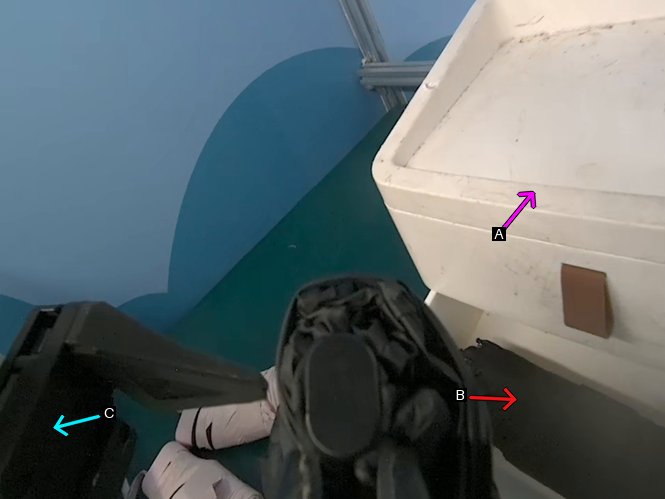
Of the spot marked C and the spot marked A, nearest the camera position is the spot marked C.
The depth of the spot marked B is 30 cm.
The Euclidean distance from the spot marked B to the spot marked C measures 25 cm.
